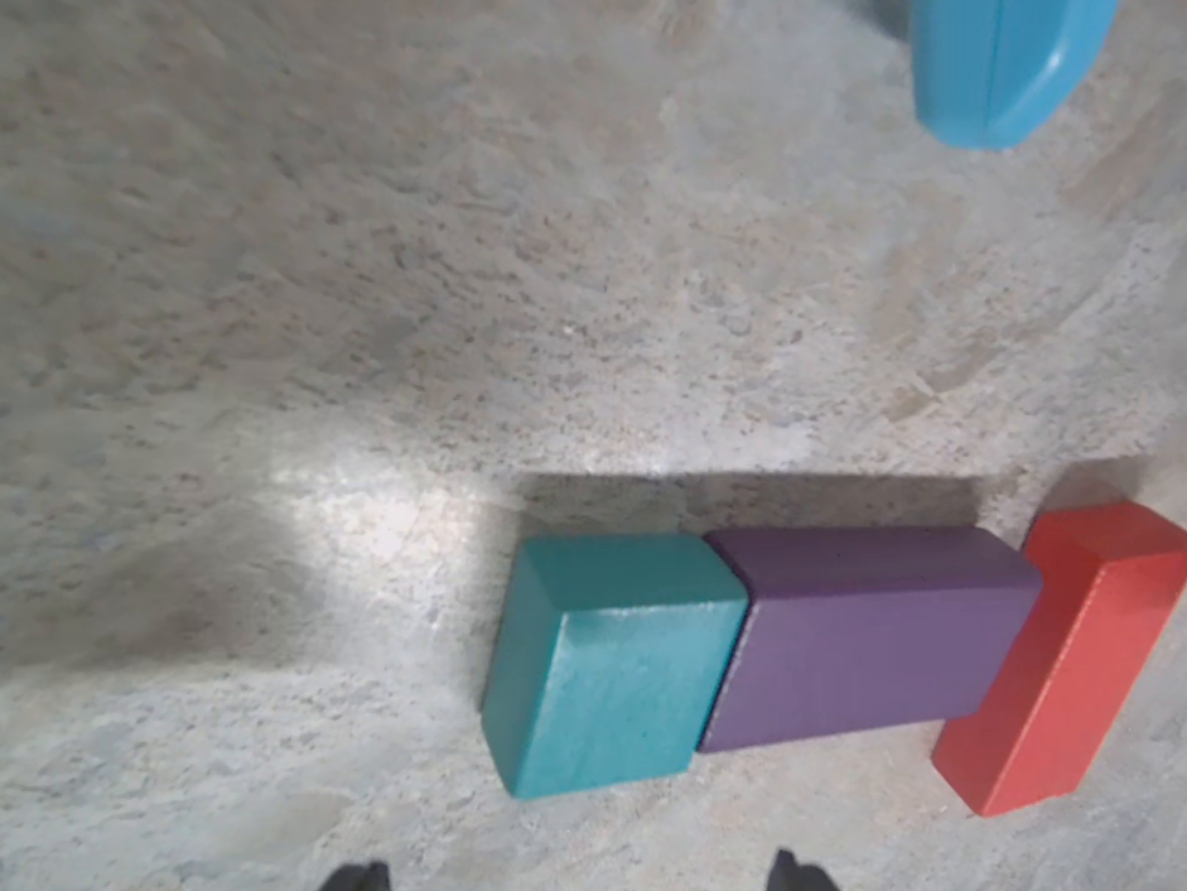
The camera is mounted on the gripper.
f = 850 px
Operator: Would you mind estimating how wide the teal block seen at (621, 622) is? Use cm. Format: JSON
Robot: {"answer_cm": 3.0}
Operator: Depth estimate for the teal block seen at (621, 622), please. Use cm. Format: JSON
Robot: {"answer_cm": 10.5}
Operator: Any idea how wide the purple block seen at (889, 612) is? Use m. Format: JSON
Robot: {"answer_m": 0.031}
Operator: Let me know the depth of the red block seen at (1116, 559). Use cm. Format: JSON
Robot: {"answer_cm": 14.4}
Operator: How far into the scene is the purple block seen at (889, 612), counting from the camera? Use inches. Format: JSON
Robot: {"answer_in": 4.9}
